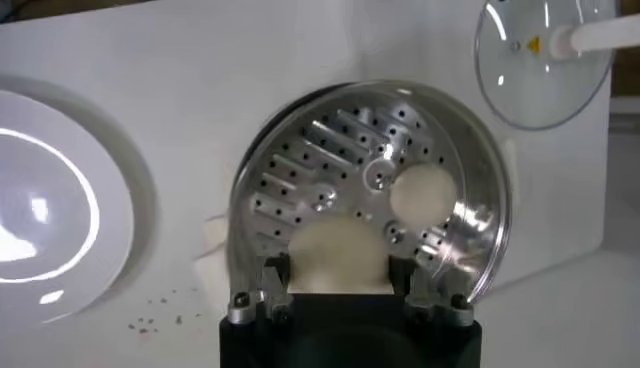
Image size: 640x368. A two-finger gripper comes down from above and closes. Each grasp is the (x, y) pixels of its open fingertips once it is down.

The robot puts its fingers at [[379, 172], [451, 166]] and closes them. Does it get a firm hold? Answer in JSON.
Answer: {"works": false, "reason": "slips"}

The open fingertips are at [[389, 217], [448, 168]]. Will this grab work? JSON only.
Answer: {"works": true}

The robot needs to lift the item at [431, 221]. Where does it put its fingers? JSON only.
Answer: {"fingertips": [[400, 227], [438, 160]]}

